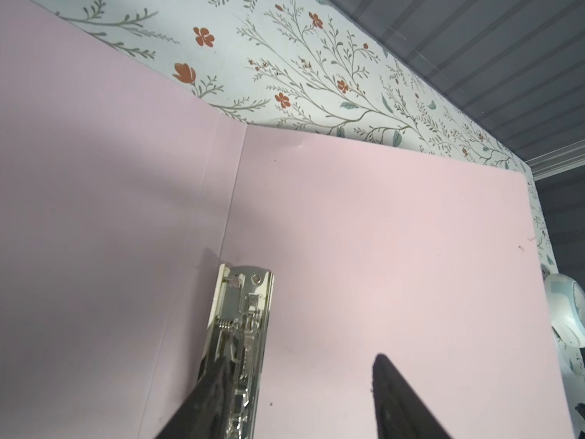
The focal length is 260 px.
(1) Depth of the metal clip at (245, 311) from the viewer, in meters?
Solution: ~0.156m.
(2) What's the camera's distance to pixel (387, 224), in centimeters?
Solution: ~18.2cm.
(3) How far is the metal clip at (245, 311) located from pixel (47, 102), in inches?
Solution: ~5.9in.
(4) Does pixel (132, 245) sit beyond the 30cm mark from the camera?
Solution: No.
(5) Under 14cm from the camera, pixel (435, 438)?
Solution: Yes.
